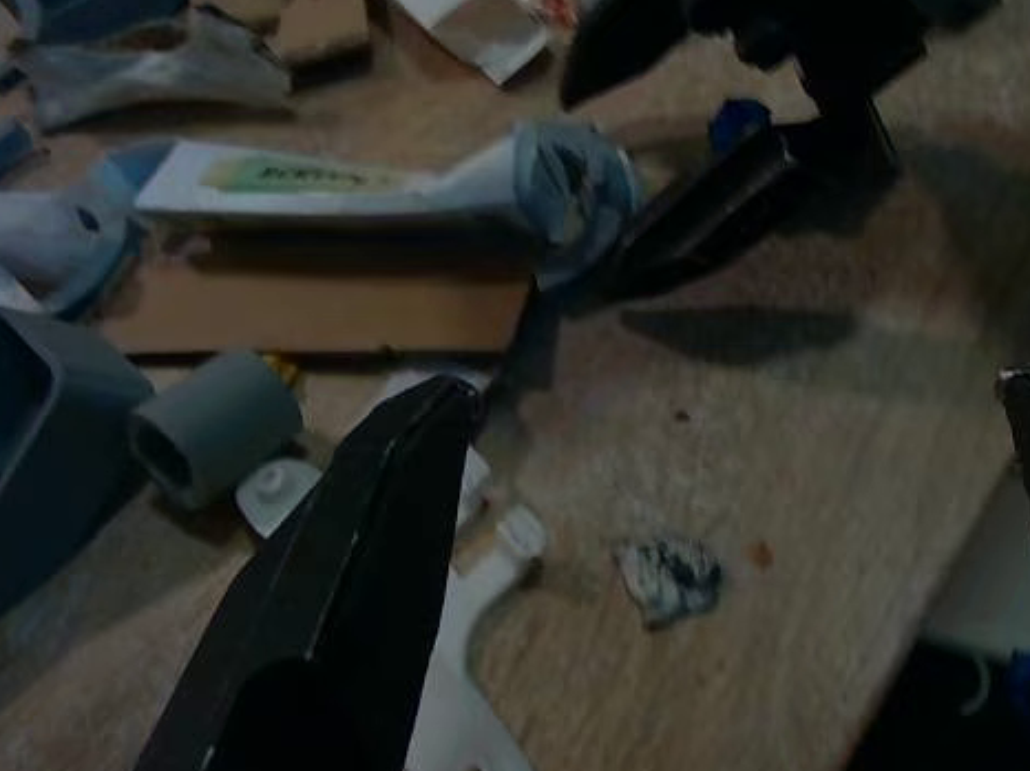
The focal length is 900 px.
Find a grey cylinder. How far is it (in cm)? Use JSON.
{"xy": [219, 423], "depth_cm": 21.2}
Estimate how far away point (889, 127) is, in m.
0.29
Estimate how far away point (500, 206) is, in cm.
24.6
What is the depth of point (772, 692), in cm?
17.9
